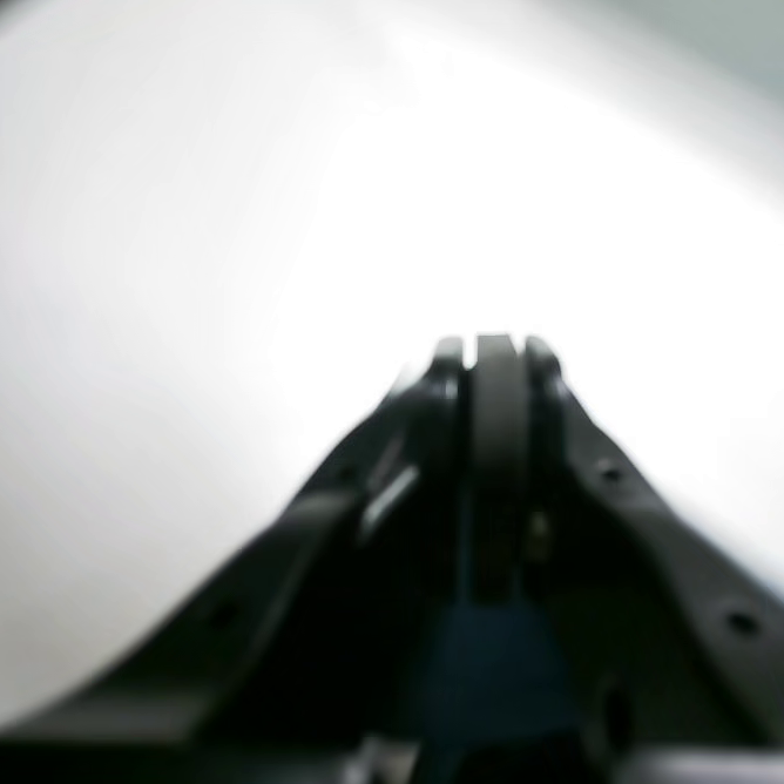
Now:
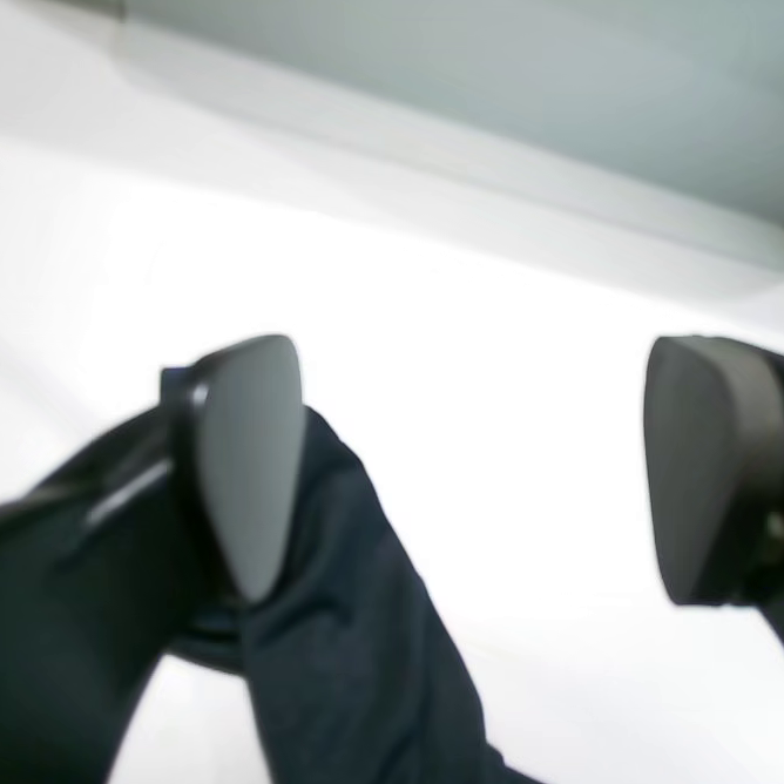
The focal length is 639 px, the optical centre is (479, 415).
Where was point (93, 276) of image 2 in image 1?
[493, 137]
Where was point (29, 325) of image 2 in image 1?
[458, 154]
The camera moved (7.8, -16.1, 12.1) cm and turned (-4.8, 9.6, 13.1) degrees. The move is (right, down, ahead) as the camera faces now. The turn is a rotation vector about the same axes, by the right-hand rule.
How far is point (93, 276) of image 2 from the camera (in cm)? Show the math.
Same point in image 1: (493, 137)
Lens distortion: small
With the camera's turn undone = (493, 137) rotated by (4.8, -9.6, -13.1) degrees = (310, 82)
Parallax in x = 310 − 93 = 217 px
Pixels from centre = 310 − 479 = -169 px
Depth = (focal length × move right − pixels from centre × move ahead) ÷ parallax = (639 × 7.8 − (-169) × 12.1) ÷ 217 = (4984.2 − (-2044.9)) ÷ 217 = 7029.1 ÷ 217 = 32.4 cm
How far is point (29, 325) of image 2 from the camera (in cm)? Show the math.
Same point in image 1: (458, 154)
Lens distortion: small
With the camera's turn undone = (458, 154) rotated by (4.8, -9.6, -13.1) degrees = (277, 106)
Parallax in x = 277 − 29 = 248 px
Pixels from centre = 277 − 479 = -202 px
Depth = (focal length × move right − pixels from centre × move ahead) ÷ parallax = (639 × 7.8 − (-202) × 12.1) ÷ 248 = (4984.2 − (-2444.2)) ÷ 248 = 7428.4 ÷ 248 = 30.0 cm
